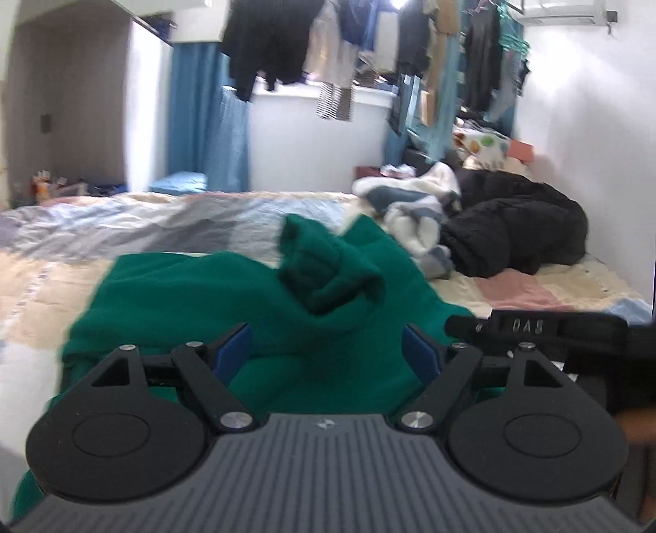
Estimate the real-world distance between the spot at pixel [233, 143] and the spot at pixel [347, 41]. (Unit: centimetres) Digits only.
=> 81
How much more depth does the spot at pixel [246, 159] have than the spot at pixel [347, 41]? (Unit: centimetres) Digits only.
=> 69
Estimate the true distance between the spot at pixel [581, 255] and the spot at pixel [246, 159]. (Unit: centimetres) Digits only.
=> 198
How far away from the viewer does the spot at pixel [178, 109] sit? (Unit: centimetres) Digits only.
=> 167
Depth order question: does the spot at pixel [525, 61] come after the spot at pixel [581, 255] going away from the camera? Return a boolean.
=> true
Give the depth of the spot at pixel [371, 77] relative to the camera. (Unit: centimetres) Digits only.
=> 140
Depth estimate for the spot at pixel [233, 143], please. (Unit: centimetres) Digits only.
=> 146
